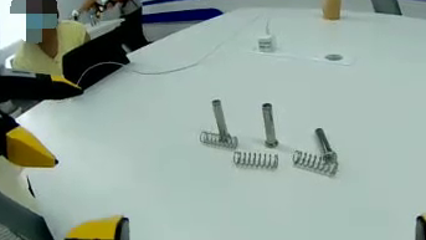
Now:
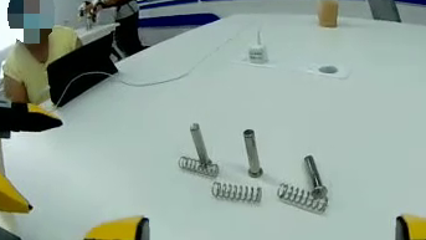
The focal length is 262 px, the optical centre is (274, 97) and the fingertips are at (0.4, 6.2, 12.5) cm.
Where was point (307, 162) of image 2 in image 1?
[317, 134]
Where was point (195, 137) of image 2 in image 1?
[216, 112]
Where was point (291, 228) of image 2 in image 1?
[305, 191]
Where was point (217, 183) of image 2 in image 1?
[238, 152]
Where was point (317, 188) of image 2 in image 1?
[327, 153]
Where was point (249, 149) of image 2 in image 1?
[266, 122]
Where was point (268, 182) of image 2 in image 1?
[284, 150]
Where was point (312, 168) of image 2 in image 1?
[322, 139]
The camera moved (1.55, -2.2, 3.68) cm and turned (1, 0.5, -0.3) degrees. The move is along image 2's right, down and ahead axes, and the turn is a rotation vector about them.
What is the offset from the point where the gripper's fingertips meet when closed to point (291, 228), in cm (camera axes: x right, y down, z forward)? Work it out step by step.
In image 1: (305, 191)
Lens distortion: too large to triangulate
Estimated depth ≈ 22.2 cm
Right of the camera ≈ 1.6 cm
Down from the camera ≈ 12.2 cm
From the fingertips = (right, down, depth) - fingertips = (1.6, 12.2, 22.2) - (0.4, 6.2, 12.5) = (1.2, 6.0, 9.7) cm
Between the fingers? no
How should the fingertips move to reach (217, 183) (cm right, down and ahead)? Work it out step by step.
In image 1: (238, 152)
Lens distortion: too large to triangulate
Estimated depth ≈ 26.7 cm
Right of the camera ≈ -6.1 cm
Down from the camera ≈ 9.3 cm
From the fingertips = (right, down, depth) - fingertips = (-6.1, 9.3, 26.7) - (0.4, 6.2, 12.5) = (-6.5, 3.1, 14.2) cm
Between the fingers? no
